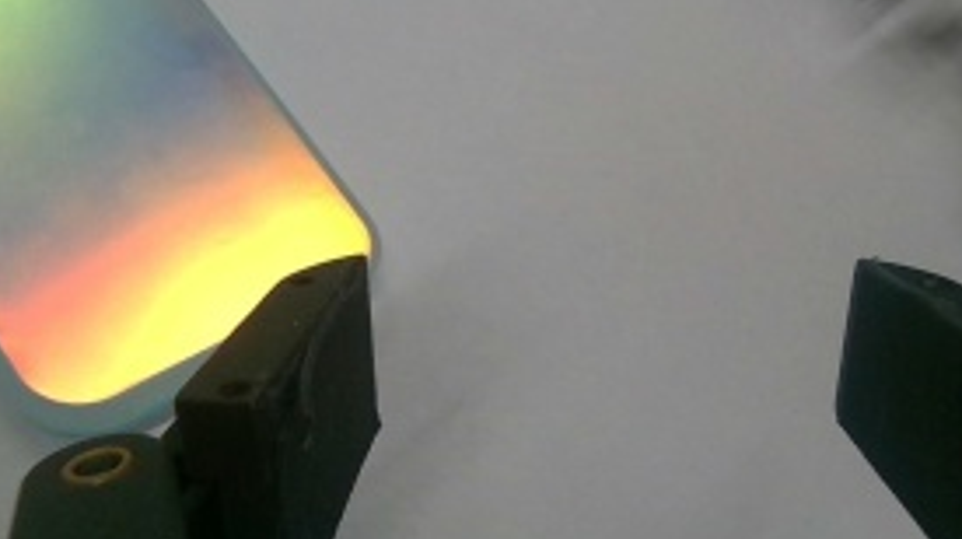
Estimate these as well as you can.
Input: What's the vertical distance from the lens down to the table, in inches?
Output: The camera is at 5.8 in.
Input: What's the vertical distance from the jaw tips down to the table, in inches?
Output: The drop is 2.4 in.
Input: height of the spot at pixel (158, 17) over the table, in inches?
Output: Its height is 0.0 in.
